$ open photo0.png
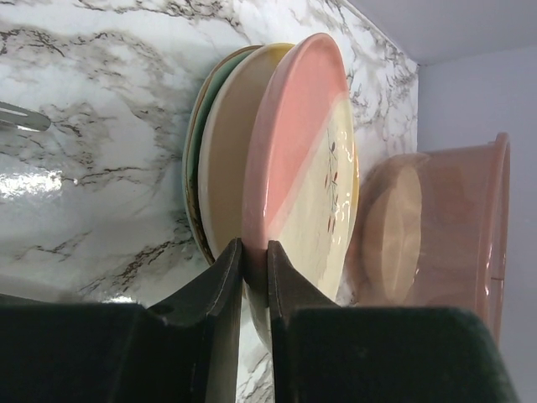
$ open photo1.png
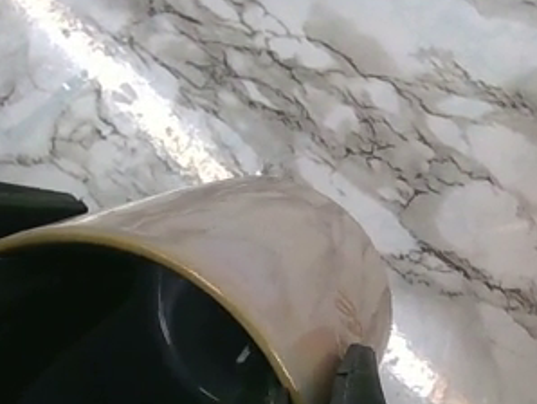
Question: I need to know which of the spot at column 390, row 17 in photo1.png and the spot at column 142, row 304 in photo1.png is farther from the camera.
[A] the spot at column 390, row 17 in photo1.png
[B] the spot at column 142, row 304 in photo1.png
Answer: [A] the spot at column 390, row 17 in photo1.png

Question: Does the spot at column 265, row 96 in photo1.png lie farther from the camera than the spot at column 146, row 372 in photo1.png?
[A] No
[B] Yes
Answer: [B] Yes

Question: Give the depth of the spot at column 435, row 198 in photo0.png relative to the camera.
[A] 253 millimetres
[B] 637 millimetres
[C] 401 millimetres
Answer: [C] 401 millimetres

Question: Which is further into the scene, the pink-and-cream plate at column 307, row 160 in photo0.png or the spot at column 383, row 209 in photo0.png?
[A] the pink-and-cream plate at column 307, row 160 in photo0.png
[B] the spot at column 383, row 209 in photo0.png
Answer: [B] the spot at column 383, row 209 in photo0.png

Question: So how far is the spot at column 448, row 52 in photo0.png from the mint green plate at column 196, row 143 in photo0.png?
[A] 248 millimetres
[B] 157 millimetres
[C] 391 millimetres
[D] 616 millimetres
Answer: [D] 616 millimetres

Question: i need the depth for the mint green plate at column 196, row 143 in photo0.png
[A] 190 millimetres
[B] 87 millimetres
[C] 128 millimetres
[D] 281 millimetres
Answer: [A] 190 millimetres

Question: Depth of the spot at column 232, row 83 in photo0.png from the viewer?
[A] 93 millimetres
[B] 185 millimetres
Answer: [B] 185 millimetres

